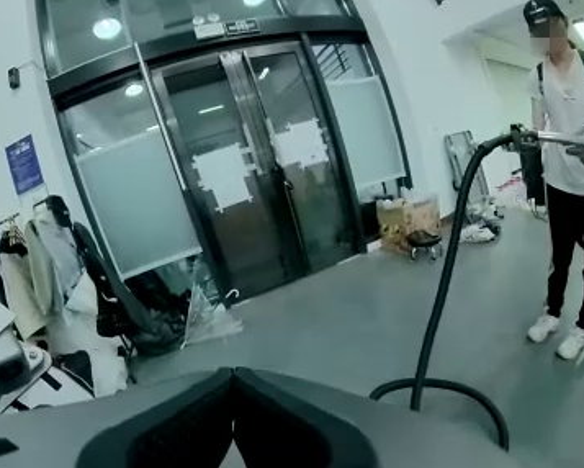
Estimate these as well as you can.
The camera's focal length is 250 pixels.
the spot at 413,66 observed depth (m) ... 2.65
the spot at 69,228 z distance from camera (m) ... 1.33
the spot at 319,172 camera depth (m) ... 2.63
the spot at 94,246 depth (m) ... 1.44
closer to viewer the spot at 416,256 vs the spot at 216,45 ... spot at 216,45
